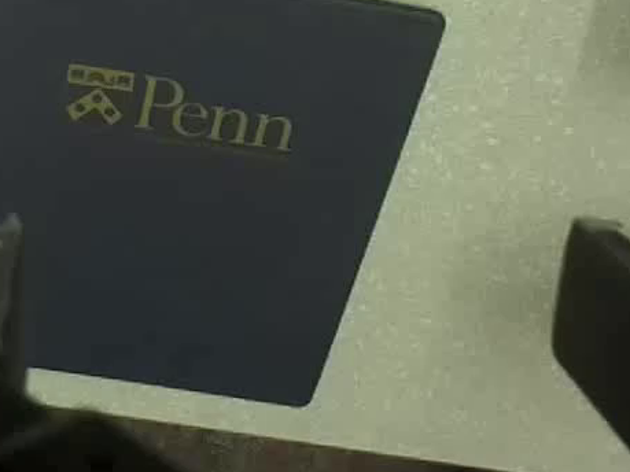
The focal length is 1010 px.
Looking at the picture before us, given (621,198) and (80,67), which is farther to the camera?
(621,198)

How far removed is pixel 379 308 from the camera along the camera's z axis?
26.10 inches

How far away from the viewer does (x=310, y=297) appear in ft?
2.14

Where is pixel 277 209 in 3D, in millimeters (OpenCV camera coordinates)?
(-23, -16, 609)

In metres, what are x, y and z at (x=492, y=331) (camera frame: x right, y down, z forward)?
(0.105, 0.058, 0.673)

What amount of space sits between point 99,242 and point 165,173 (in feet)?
0.21

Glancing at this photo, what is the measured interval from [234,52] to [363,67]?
7.0cm

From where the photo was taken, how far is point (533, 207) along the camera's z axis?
0.62 metres

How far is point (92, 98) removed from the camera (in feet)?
1.81

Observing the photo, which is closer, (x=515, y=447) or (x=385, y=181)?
(x=385, y=181)

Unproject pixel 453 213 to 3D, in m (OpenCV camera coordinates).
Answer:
(0.078, -0.014, 0.623)

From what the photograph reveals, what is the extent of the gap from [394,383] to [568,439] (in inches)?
4.64

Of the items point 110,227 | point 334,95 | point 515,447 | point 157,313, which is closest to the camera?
point 334,95

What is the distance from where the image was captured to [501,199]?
61.7 cm

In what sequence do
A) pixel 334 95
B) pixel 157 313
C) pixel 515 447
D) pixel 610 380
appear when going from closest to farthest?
1. pixel 610 380
2. pixel 334 95
3. pixel 157 313
4. pixel 515 447

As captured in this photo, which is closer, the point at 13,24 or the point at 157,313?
the point at 13,24

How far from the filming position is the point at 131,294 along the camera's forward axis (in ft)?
2.09

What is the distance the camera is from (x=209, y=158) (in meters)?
0.58

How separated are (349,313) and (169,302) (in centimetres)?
11.4

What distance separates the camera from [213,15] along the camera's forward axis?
53.2 centimetres

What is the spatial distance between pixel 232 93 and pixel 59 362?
0.771ft

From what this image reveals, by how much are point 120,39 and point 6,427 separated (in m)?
0.46

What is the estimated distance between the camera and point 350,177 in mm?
600
